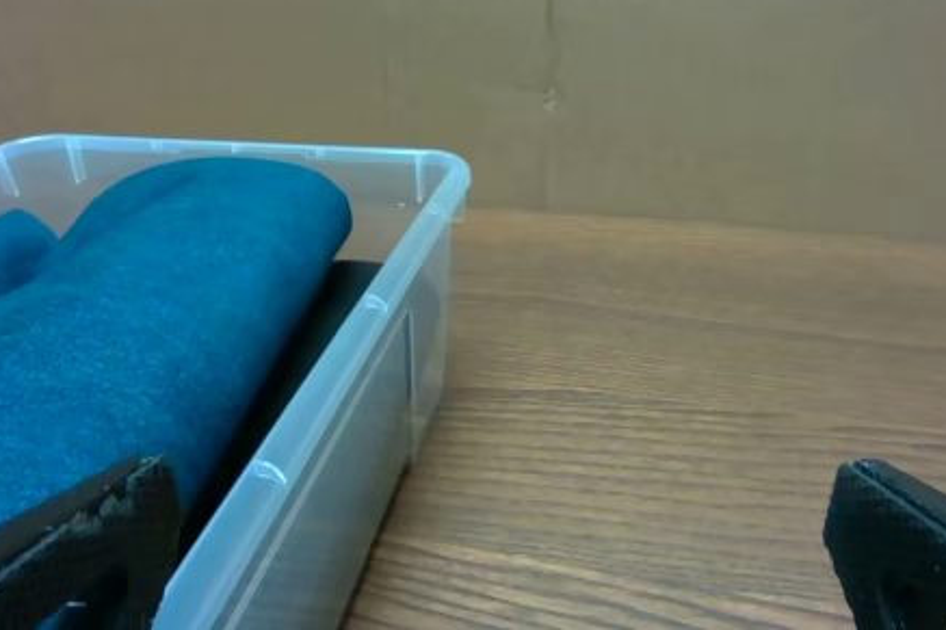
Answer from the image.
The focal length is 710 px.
<question>Do we move right or left to line up with the container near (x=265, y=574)?</question>
<answer>left</answer>
<question>Is the blue towel near (x=83, y=371) located at the right of the gripper, in this picture? (yes/no)</question>
<answer>no</answer>
<question>Quick check: fingertips to the blue towel near (x=83, y=371), along the approach axis, how far?</question>
<answer>about 0.097m</answer>
